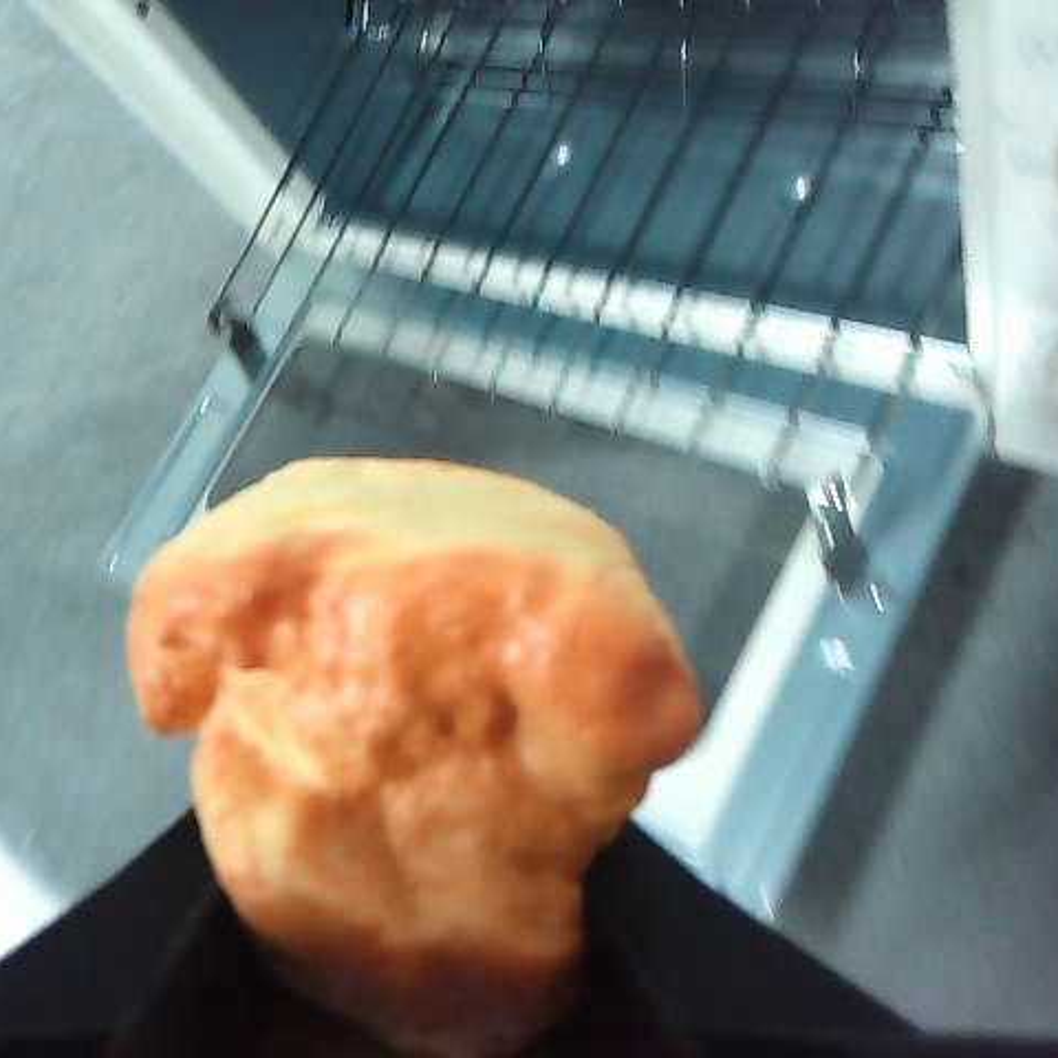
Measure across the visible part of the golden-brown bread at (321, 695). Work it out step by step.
True size ≈ 4.4 cm
Endpoints: (132, 603), (612, 837)
Apparent size = √((612 − 132)² + (837 − 603)²) = 534 px
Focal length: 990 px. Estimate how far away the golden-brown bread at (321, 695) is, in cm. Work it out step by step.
Depth = focal length × true size / apparent size = 990 × 4.4 / 534 = 8.2 cm
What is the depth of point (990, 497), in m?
0.304
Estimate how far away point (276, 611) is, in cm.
7.9
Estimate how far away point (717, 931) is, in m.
0.077
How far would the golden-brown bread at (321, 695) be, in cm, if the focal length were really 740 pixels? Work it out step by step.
Depth = focal length × true size / apparent size = 740 × 4.4 / 534 = 6.1 cm
